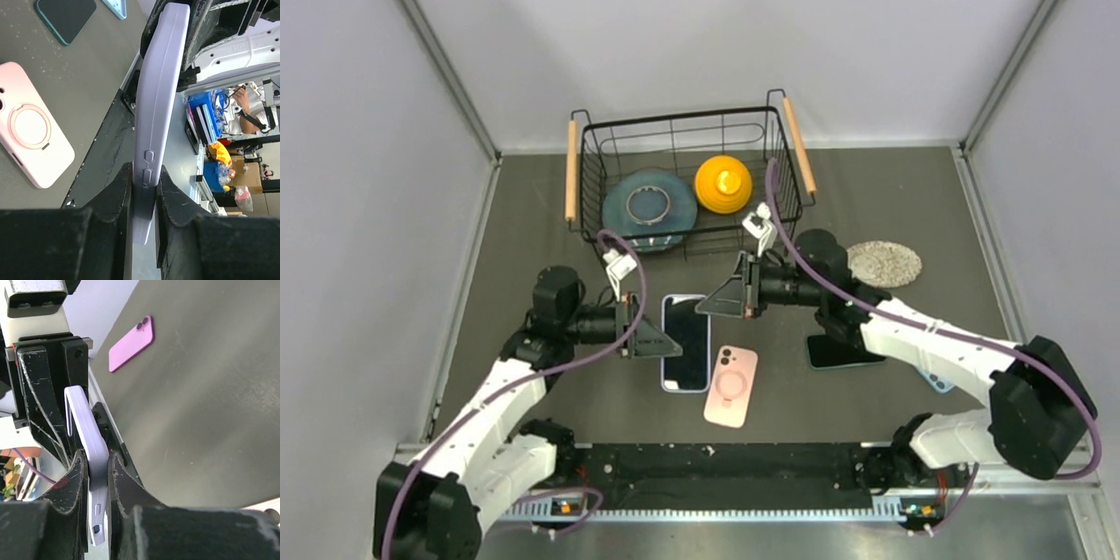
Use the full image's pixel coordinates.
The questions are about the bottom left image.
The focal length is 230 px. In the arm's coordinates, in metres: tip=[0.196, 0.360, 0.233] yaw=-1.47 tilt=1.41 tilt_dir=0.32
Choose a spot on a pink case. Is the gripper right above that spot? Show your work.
Pink case: at (133, 344)
Spot straight below the gripper: (253, 488)
Gap right in the picture ≈ -0.158 m
Gap up in the picture ≈ 0.328 m
Picture right, in the arm's axes = (cos(yaw), sin(yaw)) = (cos(-1.47), sin(-1.47)) = (0.101, -0.995)
Picture up, in the arm's axes = (-sin(yaw), cos(yaw)) = (0.995, 0.101)
Move = gap right * picture right + gap up * picture up = -0.158 * (0.101, -0.995) + 0.328 * (0.995, 0.101) = (0.310, 0.190) m
New position = tip + move = (0.196, 0.360) + (0.310, 0.190) = (0.506, 0.550) m
Length of the move = sqrt(0.310^2 + 0.190^2) = 0.364 m
Lined up (within 0.02 m)? 0.364 >= 0.02, so no
